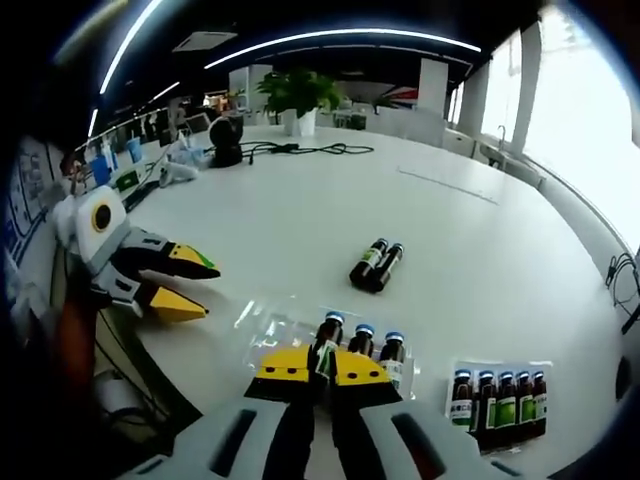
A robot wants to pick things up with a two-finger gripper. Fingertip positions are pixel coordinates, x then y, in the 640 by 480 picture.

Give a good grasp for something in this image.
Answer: [[355, 255], [401, 277]]

